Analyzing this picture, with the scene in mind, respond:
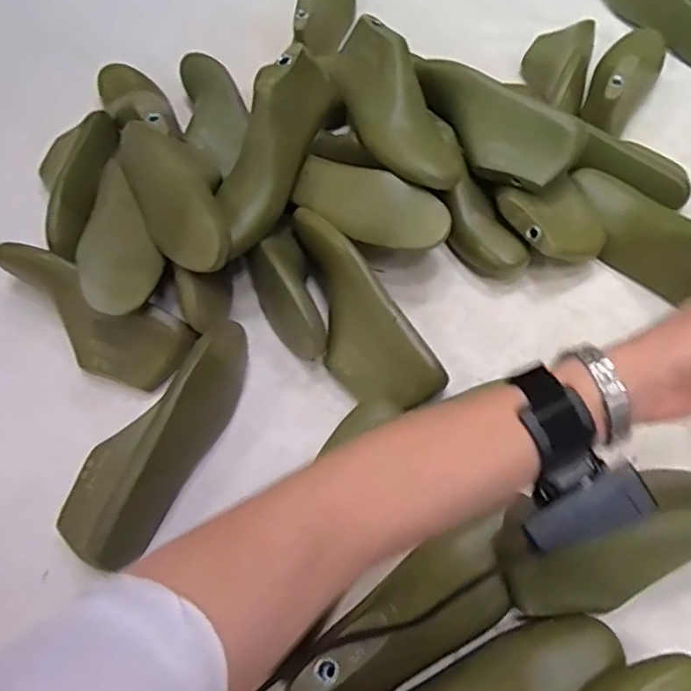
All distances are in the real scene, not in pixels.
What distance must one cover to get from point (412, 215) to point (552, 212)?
15.1cm

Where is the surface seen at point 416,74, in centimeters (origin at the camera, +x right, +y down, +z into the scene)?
(8.0, -30.4, 66.0)

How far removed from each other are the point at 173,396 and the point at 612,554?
0.377m

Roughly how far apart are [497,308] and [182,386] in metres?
0.332

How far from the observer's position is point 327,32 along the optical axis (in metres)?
0.818

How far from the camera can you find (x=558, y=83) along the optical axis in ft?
2.345

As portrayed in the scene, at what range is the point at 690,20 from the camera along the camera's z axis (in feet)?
2.660

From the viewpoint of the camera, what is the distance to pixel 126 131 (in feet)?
2.242

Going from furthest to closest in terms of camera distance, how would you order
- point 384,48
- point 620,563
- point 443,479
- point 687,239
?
point 384,48
point 687,239
point 620,563
point 443,479

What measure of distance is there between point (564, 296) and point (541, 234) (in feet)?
0.254

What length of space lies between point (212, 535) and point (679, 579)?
41.0cm

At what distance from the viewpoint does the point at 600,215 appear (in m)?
0.626

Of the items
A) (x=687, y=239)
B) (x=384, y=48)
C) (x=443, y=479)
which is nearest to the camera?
(x=443, y=479)

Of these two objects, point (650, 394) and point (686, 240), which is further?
point (686, 240)

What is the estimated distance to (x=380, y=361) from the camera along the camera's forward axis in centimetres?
56.7

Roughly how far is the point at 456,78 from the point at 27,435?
0.587m

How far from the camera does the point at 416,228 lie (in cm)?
61.4

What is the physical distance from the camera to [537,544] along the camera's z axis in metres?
0.333

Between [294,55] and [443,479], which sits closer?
[443,479]

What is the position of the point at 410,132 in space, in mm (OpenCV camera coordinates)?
(69, -226, 627)

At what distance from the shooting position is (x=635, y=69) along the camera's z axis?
710 mm

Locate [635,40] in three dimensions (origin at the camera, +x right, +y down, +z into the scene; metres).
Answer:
(0.396, -0.417, 0.794)

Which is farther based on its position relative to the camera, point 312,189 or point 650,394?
point 312,189
